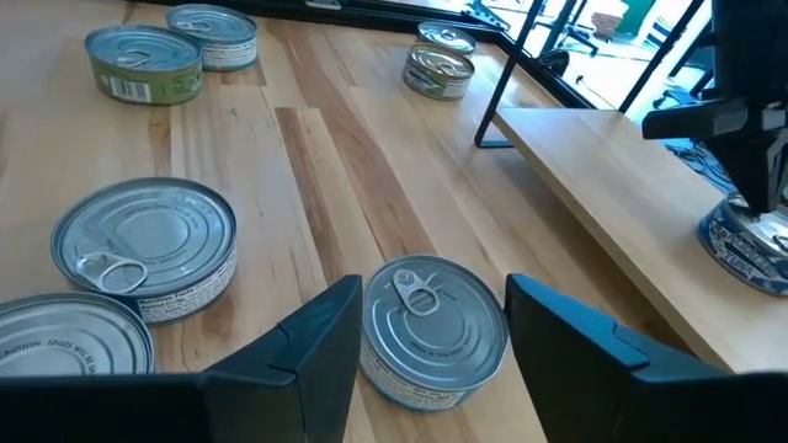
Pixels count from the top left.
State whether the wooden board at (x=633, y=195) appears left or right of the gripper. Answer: Right
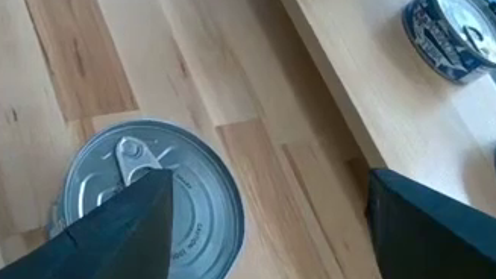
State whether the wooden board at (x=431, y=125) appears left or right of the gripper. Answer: Right
